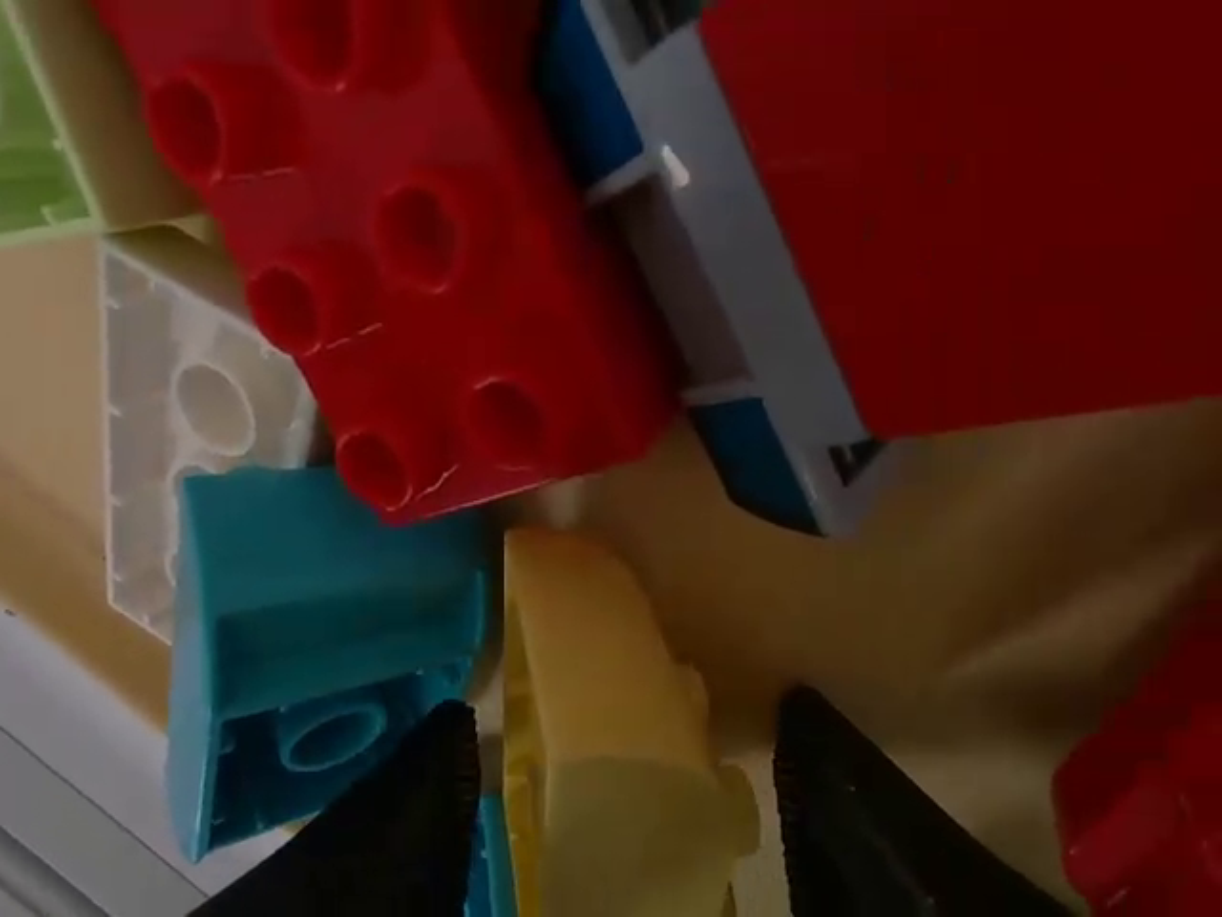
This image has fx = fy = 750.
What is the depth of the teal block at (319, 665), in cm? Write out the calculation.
Physical span ≈ 3.5 cm
Endpoints: (172, 658), (473, 674)
Span in the image = √((473 - 172)² + (674 - 658)²) = 301 px
Distance from the camera = focal length · physical span / span in the image = 750 · 3.5 / 301 = 8.7 cm
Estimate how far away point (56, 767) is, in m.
0.198
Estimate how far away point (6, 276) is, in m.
0.117
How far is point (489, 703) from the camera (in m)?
0.116
